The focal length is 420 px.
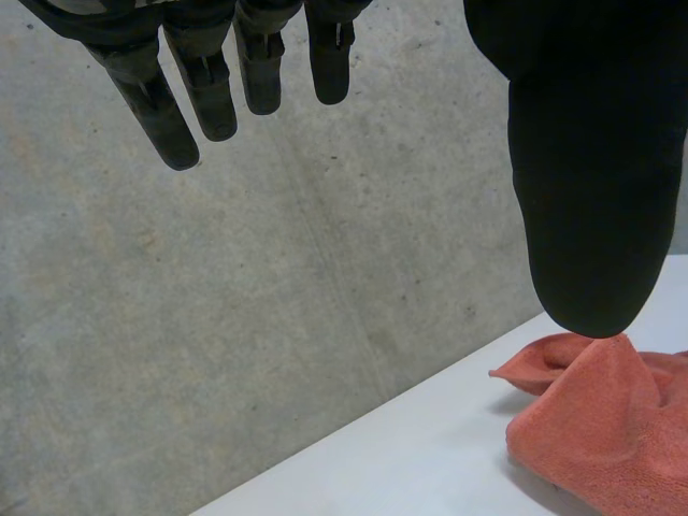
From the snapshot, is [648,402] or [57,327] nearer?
[648,402]

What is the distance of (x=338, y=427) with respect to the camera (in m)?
0.713

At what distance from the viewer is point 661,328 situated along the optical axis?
2.141ft

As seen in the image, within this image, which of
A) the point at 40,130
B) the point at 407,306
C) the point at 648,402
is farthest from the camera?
the point at 407,306

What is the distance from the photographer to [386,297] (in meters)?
0.744

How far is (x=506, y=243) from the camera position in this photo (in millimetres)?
819

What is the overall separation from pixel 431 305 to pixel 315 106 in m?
0.404

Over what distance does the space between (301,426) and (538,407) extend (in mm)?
402

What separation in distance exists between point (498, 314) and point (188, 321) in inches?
22.05

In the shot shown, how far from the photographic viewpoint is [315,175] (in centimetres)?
71.0

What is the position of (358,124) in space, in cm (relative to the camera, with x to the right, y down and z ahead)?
(2.3, -23.9, 73.3)

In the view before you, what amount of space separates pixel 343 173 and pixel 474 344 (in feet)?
1.314

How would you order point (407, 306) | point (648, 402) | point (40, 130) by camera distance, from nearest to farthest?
point (648, 402) < point (40, 130) < point (407, 306)

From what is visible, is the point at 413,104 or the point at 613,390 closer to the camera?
the point at 613,390

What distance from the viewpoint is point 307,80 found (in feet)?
2.319

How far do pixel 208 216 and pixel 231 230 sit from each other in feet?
0.137

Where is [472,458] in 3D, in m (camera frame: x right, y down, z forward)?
(0.161, 0.249, 0.531)

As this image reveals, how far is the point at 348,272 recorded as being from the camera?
0.725 metres

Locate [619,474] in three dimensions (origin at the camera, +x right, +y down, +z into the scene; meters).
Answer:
(0.232, 0.180, 0.353)

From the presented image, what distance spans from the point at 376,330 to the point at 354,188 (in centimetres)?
25.0

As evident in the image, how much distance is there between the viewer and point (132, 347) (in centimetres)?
62.4

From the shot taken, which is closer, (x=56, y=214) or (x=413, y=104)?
(x=56, y=214)

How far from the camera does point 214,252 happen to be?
0.660 meters
